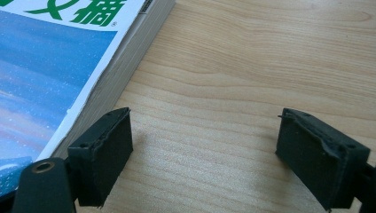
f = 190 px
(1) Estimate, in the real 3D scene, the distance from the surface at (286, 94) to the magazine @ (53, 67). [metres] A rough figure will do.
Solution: 0.14 m
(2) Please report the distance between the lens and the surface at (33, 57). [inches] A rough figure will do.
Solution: 4 in
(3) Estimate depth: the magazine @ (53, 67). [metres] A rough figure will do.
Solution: 0.10 m
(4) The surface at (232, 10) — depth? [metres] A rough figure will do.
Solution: 0.16 m
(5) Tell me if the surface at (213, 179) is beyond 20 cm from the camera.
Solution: No
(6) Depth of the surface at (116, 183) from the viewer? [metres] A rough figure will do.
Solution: 0.09 m
